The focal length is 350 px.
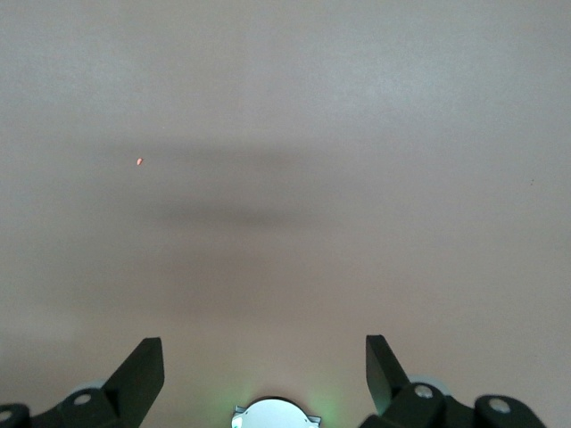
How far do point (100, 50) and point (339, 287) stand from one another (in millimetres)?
571

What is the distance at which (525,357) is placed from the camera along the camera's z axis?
634 mm

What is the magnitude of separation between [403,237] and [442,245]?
67 mm

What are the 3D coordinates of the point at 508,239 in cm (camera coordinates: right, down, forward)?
(37.1, 4.0, 57.5)

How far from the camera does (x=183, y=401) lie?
29.73 inches

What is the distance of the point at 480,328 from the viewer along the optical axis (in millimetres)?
628

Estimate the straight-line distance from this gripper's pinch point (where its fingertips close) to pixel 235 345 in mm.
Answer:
578

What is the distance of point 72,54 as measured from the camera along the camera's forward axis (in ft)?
1.844

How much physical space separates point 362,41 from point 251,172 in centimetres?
26.6

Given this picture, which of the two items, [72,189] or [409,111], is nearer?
[409,111]

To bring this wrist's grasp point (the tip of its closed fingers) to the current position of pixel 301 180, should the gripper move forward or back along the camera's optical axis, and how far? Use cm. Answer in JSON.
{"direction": "forward", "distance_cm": 41.9}

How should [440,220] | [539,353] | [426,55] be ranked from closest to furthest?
[426,55] < [440,220] < [539,353]

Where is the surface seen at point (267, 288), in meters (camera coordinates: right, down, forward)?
(-0.039, 0.137, 0.650)

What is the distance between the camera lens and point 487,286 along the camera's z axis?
0.603 meters

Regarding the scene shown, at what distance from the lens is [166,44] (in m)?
0.542

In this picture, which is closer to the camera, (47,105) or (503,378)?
(47,105)

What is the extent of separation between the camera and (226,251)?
637 millimetres

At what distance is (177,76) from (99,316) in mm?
508

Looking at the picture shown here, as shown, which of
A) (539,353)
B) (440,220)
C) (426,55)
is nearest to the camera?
(426,55)

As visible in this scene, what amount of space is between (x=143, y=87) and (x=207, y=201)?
215 millimetres

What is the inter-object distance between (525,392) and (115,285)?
824mm

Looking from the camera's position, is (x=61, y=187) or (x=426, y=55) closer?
(x=426, y=55)

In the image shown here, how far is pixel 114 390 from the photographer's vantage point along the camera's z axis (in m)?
0.114

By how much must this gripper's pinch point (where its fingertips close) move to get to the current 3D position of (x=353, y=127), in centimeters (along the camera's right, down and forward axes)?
(11.6, -20.0, 38.5)

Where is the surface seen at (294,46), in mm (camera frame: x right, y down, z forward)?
(11, -257, 523)

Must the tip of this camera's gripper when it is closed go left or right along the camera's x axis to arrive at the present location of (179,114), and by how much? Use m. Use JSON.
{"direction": "left", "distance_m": 0.169}

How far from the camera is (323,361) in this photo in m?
0.685
